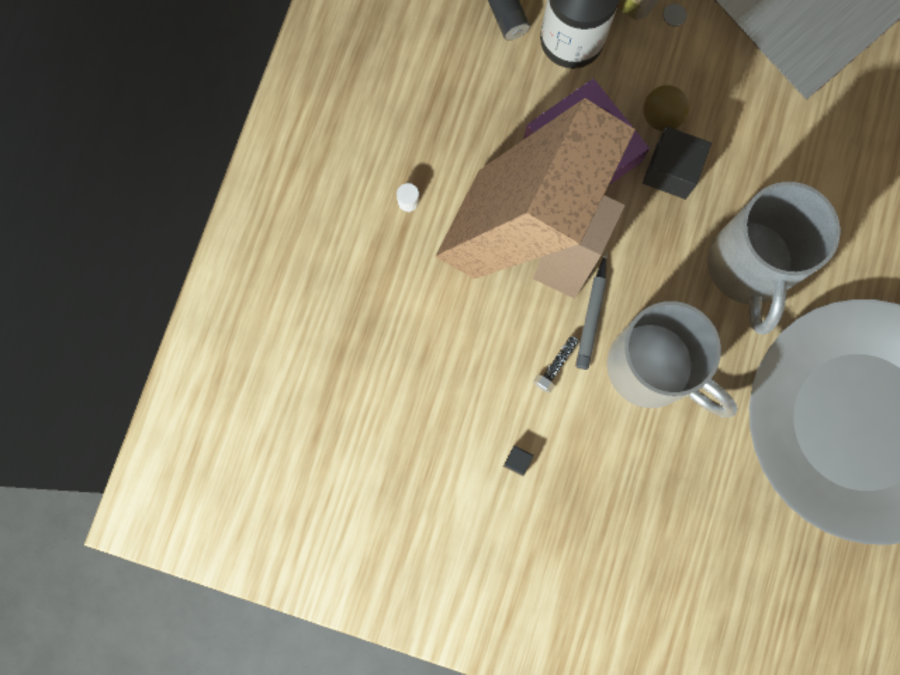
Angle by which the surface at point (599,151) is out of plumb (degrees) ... 73
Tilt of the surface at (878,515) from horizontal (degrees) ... 28
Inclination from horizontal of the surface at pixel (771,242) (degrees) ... 1
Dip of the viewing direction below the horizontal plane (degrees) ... 80
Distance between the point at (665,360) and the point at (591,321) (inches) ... 3
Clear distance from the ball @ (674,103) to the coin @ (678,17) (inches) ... 3
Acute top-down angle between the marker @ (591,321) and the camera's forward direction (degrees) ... 11
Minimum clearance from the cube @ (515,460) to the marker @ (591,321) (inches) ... 3
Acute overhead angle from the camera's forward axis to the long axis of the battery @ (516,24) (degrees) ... 24
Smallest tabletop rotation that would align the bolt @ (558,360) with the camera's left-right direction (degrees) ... 55
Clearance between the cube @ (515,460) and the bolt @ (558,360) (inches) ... 2
